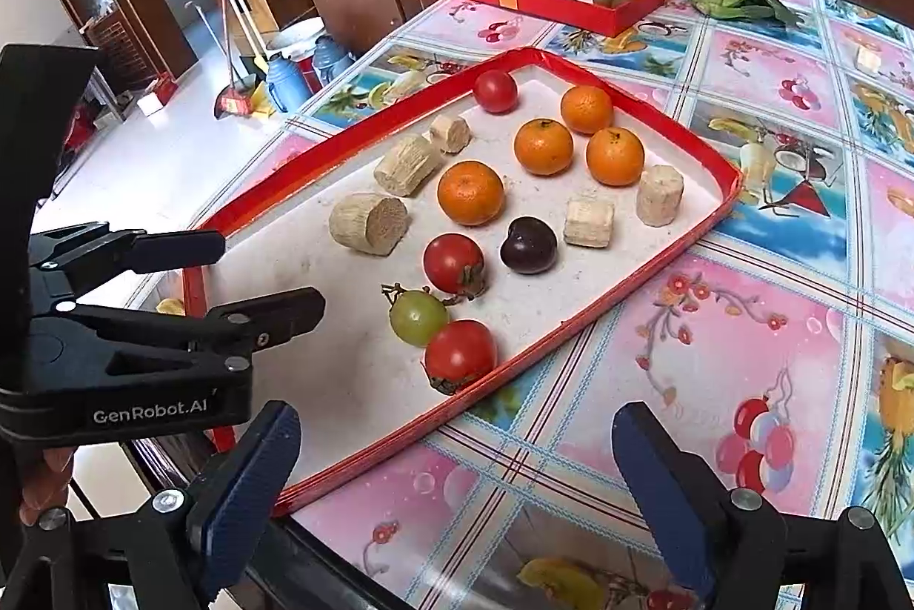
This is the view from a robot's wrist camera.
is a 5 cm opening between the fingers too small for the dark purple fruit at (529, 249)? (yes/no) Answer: No
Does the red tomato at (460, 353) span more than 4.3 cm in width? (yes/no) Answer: No
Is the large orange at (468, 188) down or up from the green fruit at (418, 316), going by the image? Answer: up
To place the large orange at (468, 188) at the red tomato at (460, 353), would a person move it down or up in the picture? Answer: down
